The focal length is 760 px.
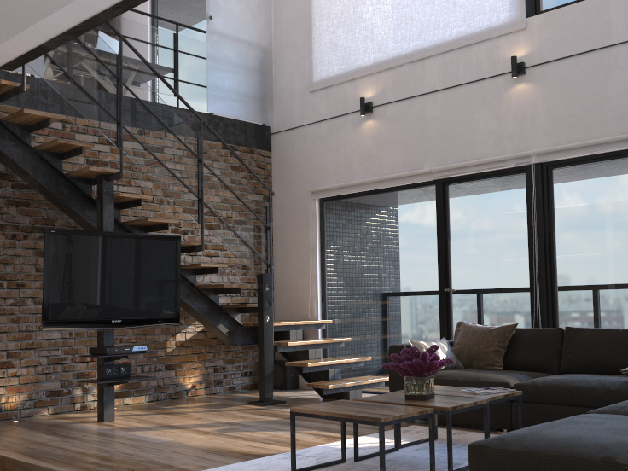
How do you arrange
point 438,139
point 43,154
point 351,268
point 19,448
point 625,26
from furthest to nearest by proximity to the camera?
point 351,268 → point 438,139 → point 43,154 → point 625,26 → point 19,448

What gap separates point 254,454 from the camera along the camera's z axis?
15.0 feet

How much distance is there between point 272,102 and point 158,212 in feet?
6.61

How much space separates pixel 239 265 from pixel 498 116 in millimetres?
3230

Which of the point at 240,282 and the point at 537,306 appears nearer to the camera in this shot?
the point at 537,306

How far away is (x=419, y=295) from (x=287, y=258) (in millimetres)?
1817

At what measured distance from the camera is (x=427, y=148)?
23.4 ft

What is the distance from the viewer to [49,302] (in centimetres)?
571

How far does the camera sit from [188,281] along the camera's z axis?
7121mm

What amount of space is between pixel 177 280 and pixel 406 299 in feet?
7.26

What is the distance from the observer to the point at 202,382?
776cm

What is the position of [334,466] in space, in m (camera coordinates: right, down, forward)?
(0.11, 1.27, 4.13)

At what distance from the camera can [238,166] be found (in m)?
8.33

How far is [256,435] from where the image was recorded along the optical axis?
5.25 metres

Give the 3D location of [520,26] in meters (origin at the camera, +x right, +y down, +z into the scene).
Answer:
(1.77, -1.79, 6.47)

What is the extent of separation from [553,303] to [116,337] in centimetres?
396

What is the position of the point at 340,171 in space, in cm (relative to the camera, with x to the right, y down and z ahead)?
(27, -67, 792)

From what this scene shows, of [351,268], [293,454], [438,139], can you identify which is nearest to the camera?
[293,454]

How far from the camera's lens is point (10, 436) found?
5527 mm

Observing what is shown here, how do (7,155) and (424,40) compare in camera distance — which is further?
(424,40)

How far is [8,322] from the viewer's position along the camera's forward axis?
21.1ft

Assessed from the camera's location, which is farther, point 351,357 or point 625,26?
point 351,357

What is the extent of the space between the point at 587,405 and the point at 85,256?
3.81 metres
